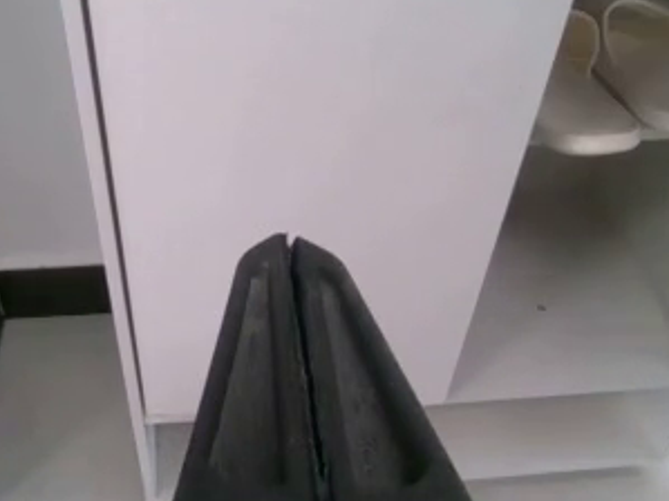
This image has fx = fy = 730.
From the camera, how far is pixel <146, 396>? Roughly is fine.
51 cm
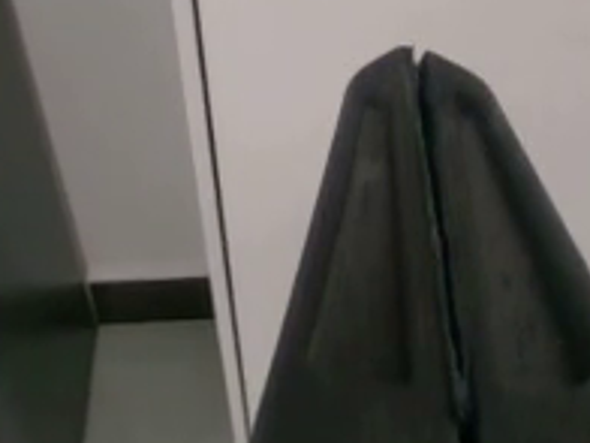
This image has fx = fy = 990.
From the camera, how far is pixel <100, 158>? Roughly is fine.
88 cm
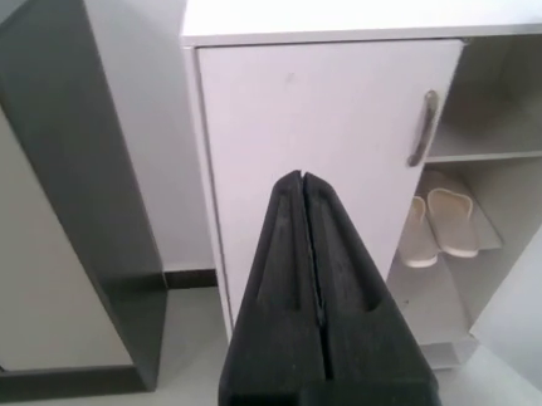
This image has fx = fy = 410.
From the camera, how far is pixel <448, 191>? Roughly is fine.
69 cm
